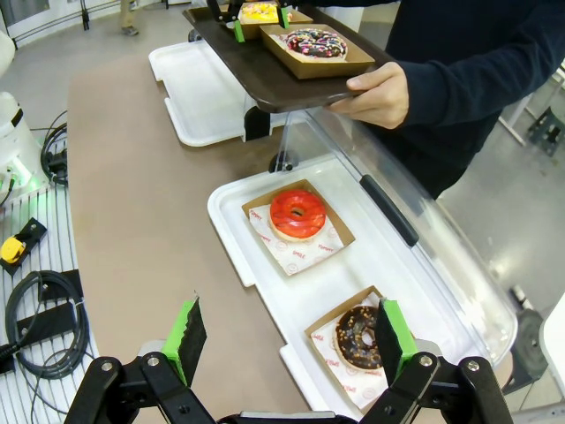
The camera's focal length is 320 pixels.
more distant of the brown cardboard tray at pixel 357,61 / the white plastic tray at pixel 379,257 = white plastic tray
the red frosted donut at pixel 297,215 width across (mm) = 89
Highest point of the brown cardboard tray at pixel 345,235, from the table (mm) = 32
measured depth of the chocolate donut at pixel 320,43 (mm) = 408
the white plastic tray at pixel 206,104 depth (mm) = 681
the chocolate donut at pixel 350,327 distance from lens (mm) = 410
